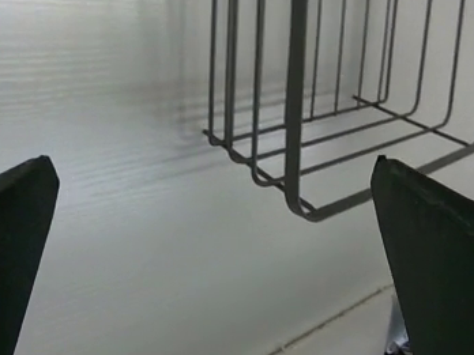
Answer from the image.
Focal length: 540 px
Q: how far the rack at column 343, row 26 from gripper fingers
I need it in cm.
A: About 33.5 cm from the rack at column 343, row 26.
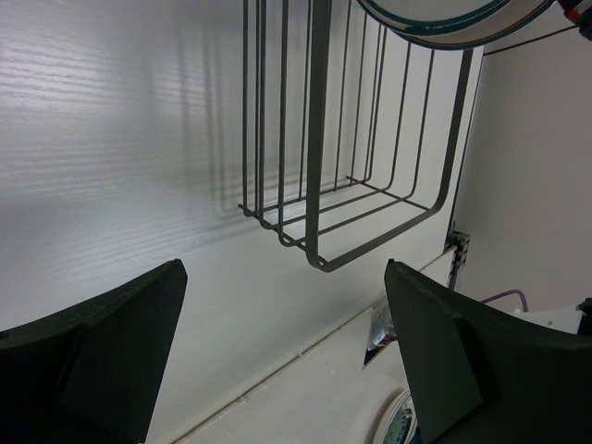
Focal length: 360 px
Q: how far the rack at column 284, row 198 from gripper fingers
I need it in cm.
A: About 23.5 cm from the rack at column 284, row 198.
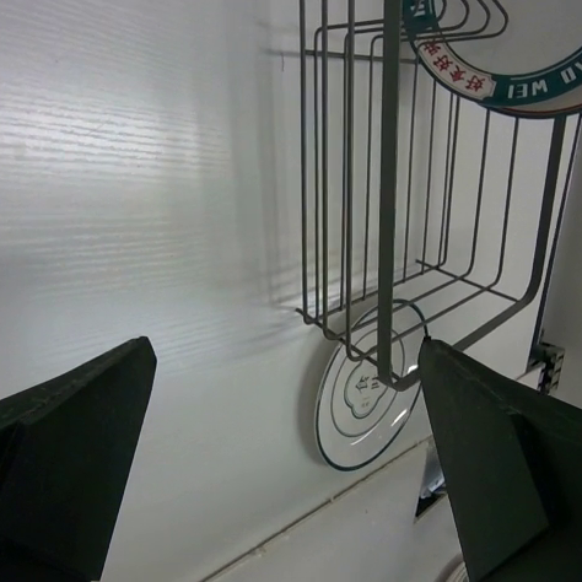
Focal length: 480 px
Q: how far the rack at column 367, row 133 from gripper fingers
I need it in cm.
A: About 29.2 cm from the rack at column 367, row 133.
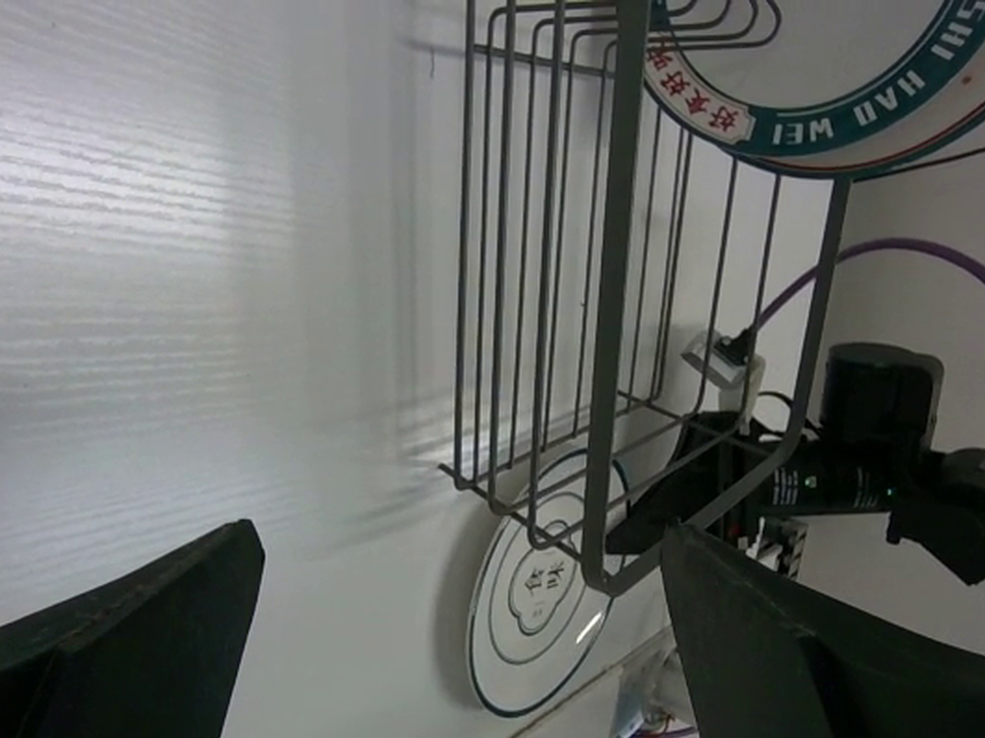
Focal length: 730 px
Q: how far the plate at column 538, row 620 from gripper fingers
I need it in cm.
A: About 35.4 cm from the plate at column 538, row 620.
